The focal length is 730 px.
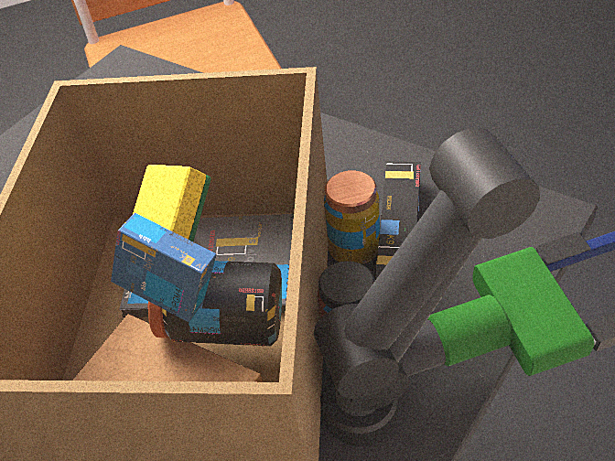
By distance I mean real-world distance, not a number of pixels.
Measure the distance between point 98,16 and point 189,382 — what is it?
61.64 inches

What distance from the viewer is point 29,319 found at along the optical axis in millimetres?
729

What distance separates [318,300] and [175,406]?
0.226m

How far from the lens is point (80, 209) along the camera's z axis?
0.860 metres

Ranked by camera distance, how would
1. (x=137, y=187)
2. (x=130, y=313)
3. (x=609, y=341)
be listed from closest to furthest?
1. (x=609, y=341)
2. (x=130, y=313)
3. (x=137, y=187)

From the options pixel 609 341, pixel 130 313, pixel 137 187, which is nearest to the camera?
pixel 609 341

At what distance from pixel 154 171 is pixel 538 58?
2011mm

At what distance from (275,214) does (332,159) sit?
0.128 m

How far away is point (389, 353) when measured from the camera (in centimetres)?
63.9

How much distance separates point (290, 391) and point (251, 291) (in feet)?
0.658

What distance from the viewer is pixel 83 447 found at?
60.6 cm

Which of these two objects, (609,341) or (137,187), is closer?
(609,341)

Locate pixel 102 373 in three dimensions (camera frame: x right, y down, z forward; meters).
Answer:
(-0.212, 0.148, 0.742)

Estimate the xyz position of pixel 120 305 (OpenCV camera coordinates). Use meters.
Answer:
(-0.220, 0.089, 0.847)

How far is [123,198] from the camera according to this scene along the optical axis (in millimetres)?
944

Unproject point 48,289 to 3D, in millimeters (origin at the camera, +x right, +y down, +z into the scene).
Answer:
(-279, 64, 772)

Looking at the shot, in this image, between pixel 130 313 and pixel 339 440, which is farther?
pixel 130 313

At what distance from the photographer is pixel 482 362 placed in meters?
0.777

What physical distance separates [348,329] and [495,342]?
0.154 meters

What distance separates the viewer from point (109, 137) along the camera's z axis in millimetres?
866

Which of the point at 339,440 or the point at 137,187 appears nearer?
the point at 339,440

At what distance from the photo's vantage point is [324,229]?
2.806 feet

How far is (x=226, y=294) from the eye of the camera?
0.709m
